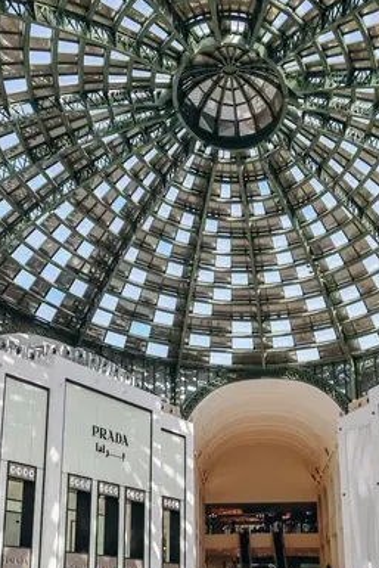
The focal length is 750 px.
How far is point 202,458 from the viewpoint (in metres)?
70.7

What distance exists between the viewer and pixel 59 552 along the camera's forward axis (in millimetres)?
41371

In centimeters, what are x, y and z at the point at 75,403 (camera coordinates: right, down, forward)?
(-692, 729, 4547)

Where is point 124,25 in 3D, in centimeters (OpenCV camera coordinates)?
(-295, -1172, 3482)

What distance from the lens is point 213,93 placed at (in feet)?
133

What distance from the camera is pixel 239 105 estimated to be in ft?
136

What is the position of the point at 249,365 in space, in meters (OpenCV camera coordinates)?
(4.75, 6.38, 58.71)

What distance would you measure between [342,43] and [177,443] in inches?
1170

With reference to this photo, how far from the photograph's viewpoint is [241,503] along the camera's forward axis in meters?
78.2

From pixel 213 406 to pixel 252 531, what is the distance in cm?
2342

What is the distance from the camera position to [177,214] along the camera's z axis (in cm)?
4783

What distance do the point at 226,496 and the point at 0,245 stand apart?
45.4 m

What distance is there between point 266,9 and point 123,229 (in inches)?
721

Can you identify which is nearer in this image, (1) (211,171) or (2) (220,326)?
(1) (211,171)

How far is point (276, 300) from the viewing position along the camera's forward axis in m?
54.1

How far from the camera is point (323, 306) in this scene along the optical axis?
54168 mm

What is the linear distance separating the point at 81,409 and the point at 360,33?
86.3ft

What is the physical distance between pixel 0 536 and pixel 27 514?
2759 mm

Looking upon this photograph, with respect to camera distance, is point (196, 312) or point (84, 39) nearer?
point (84, 39)

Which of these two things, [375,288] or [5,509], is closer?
[5,509]

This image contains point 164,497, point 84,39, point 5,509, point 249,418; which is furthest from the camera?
point 249,418

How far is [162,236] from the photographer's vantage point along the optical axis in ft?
161

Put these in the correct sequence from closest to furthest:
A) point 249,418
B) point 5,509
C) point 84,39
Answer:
point 84,39, point 5,509, point 249,418
